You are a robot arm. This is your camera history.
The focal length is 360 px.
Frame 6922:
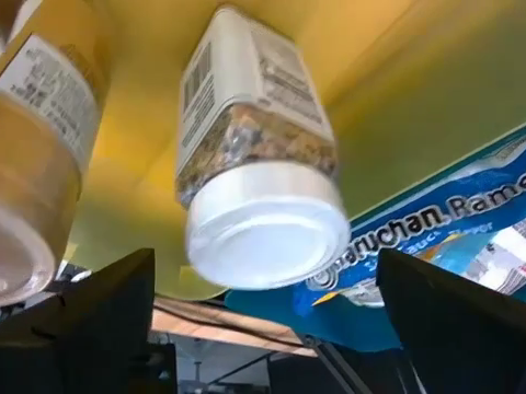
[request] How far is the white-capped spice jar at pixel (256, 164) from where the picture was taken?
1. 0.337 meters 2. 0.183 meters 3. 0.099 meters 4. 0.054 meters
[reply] 3. 0.099 meters
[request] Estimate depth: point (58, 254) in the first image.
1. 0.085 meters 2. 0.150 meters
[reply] 1. 0.085 meters
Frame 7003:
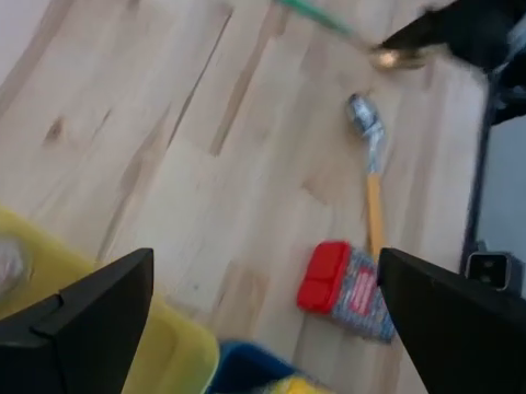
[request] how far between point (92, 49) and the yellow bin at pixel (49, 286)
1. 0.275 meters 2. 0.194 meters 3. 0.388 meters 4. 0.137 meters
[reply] 2. 0.194 meters
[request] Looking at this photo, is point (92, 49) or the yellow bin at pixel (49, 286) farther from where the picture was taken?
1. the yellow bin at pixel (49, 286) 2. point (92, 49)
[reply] 2. point (92, 49)
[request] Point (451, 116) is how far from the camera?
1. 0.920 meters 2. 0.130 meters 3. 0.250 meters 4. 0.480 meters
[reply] 4. 0.480 meters
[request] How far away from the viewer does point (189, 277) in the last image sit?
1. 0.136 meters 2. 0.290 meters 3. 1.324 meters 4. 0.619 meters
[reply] 2. 0.290 meters
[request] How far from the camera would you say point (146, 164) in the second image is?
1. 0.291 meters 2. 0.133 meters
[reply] 1. 0.291 meters
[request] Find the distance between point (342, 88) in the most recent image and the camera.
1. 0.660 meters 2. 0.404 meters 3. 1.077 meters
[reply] 2. 0.404 meters
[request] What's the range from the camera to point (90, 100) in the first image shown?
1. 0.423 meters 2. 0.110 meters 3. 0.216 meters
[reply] 2. 0.110 meters
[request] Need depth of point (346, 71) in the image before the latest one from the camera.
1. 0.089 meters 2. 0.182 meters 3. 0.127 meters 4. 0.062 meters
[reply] 2. 0.182 meters
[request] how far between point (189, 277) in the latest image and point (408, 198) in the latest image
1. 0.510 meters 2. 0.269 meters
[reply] 2. 0.269 meters
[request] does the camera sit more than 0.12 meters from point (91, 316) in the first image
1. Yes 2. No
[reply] 2. No
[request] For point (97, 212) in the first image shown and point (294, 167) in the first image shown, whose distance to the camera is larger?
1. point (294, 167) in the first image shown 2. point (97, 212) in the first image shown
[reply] 2. point (97, 212) in the first image shown
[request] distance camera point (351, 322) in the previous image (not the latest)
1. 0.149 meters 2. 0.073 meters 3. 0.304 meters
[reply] 3. 0.304 meters
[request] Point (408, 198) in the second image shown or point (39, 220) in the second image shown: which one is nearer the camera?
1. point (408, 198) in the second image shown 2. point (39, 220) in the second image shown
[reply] 2. point (39, 220) in the second image shown
